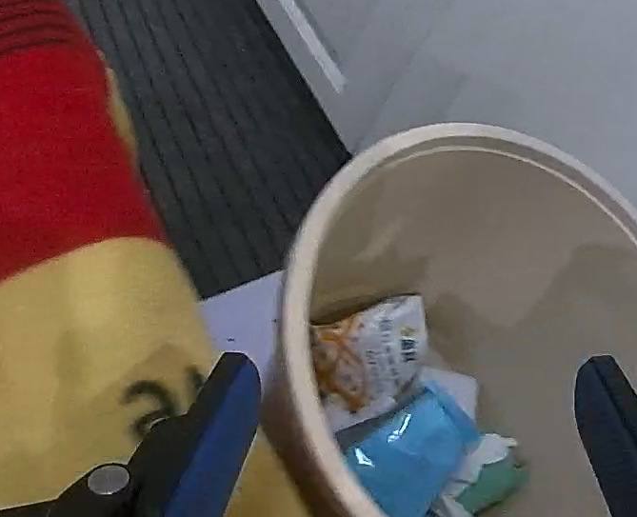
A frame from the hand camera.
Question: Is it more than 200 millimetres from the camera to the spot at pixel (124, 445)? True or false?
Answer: false

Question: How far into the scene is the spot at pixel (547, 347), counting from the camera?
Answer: about 430 millimetres

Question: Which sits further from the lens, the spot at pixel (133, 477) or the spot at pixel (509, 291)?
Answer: the spot at pixel (509, 291)

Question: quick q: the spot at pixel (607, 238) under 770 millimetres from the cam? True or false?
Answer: true

